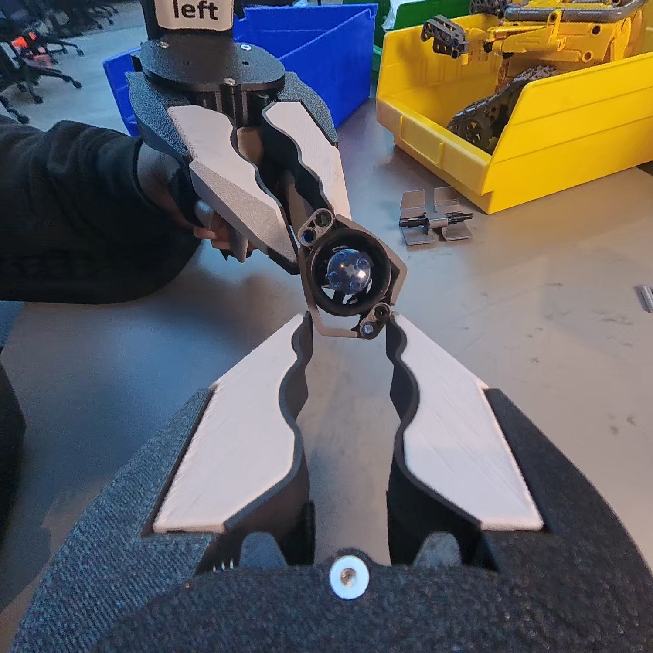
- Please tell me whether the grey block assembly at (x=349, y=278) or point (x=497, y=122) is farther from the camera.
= point (x=497, y=122)
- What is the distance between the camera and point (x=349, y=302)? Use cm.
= 13.3
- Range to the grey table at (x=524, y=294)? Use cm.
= 24.5
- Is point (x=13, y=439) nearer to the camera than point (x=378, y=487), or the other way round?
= point (x=378, y=487)
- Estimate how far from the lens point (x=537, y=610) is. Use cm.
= 4.3
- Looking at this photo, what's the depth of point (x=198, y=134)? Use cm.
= 16.9
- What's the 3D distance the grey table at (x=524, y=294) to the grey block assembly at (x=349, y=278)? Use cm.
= 18.1
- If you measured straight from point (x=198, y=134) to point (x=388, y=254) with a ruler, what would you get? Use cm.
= 10.6
